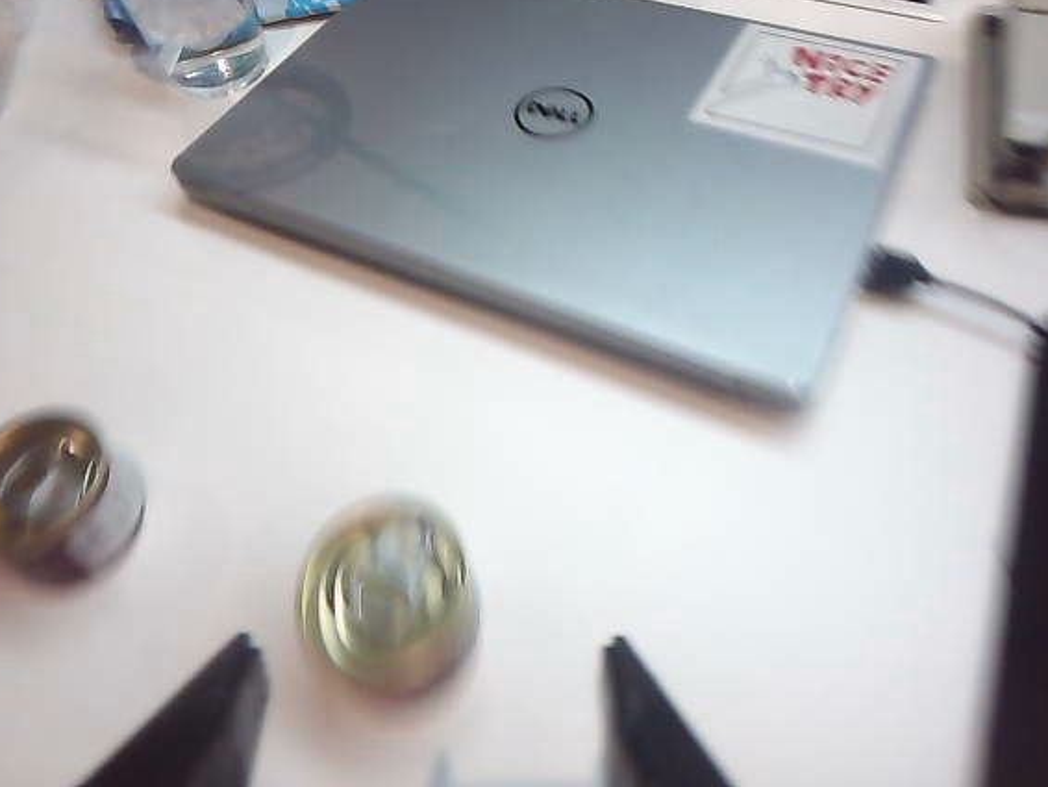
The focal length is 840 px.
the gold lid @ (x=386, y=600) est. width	57 millimetres
